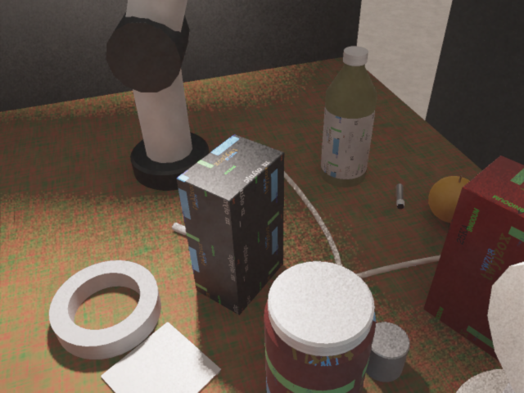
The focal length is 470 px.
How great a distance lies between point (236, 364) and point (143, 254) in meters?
0.195

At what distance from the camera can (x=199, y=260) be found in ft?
1.637

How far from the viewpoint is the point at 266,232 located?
497 millimetres

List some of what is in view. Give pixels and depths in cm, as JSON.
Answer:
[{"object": "jar", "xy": [318, 330], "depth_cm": 33.7}]

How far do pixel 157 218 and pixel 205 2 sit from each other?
451 millimetres

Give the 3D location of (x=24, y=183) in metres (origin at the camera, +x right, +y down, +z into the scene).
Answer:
(-0.355, -0.019, 0.706)

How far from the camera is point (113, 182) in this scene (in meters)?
0.704

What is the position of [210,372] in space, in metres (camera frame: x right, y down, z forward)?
(-0.051, 0.172, 0.462)

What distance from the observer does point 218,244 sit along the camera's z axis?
0.459m

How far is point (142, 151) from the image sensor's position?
2.301 ft

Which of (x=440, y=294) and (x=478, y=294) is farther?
(x=440, y=294)

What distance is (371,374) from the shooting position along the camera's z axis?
1.485 feet

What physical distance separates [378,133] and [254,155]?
39.1 centimetres

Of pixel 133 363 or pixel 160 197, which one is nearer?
pixel 133 363

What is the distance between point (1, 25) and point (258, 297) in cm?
64.3

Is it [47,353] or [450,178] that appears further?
[450,178]

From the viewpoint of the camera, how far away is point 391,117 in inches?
32.59

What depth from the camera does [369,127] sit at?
629mm
